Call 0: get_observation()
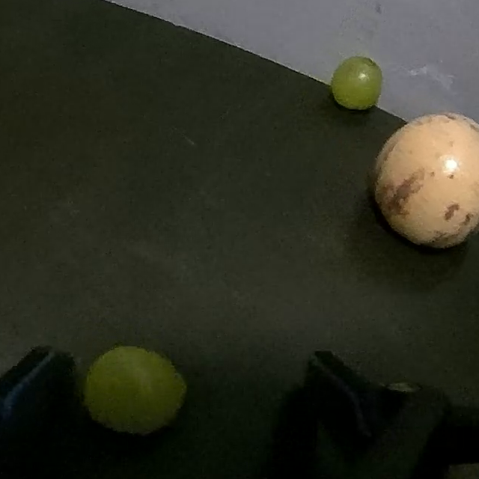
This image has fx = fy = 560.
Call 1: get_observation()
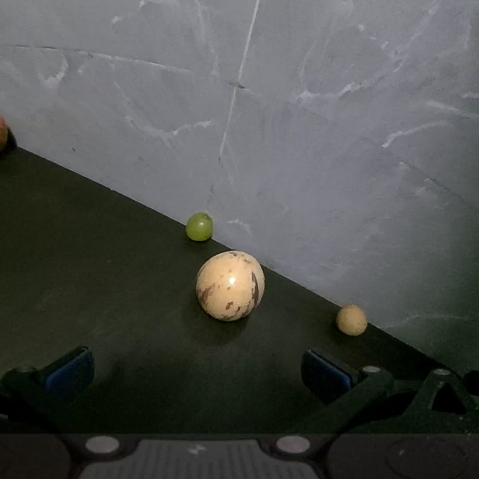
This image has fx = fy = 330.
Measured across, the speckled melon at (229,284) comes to 2 in.
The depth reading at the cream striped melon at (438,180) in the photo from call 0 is 7 in.
